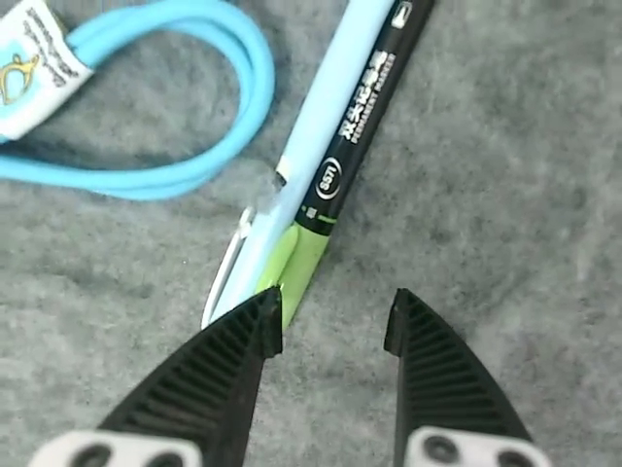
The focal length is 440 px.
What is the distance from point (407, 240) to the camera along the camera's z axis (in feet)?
0.45

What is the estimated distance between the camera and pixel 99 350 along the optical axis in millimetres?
145

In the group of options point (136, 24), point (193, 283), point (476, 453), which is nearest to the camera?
point (476, 453)

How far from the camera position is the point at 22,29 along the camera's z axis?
120 mm

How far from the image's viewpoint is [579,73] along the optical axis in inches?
4.97

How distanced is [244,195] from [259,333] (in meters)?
0.04

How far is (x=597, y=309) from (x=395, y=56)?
4.11 inches

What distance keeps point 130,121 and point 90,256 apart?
4.4 centimetres

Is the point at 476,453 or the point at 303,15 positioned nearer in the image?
the point at 476,453

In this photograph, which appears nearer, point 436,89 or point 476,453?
point 476,453

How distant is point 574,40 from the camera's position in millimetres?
124

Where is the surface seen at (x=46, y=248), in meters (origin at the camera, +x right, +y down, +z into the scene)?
(-0.085, 0.005, 0.136)

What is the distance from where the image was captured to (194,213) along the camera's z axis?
135mm

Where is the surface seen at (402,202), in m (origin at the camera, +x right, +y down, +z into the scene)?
(0.025, -0.010, 0.135)

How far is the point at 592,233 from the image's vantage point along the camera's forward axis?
0.452 ft

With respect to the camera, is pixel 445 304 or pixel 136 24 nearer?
pixel 136 24

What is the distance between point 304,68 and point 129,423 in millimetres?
98

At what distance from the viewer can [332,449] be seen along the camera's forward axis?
0.508 feet

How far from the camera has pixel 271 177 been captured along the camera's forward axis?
0.13 meters

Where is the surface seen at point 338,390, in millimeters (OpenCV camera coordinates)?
(6, 53, 150)

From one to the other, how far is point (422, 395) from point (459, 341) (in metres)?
0.02

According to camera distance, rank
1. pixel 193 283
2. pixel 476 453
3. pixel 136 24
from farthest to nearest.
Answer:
pixel 193 283, pixel 136 24, pixel 476 453
